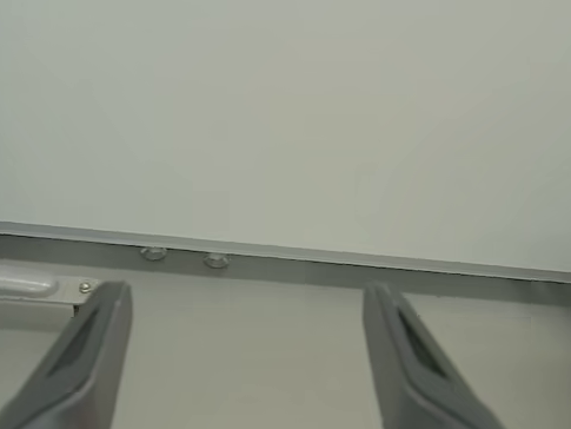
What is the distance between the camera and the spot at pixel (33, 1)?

From the viewpoint of this photo, the spot at pixel (33, 1) is 0.597 meters away.

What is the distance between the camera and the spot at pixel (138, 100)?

From the viewpoint of this photo, the spot at pixel (138, 100) is 0.666 meters away.

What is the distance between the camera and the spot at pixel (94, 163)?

From the viewpoint of this photo, the spot at pixel (94, 163) is 0.703 meters away.

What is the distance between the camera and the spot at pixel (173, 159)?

From the viewpoint of this photo, the spot at pixel (173, 159) is 0.711 meters away.

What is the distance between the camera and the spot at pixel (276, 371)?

From the viewpoint of this photo, the spot at pixel (276, 371) is 0.711 meters away.

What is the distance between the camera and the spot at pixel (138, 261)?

From the viewpoint of this photo, the spot at pixel (138, 261) is 0.842 meters away.

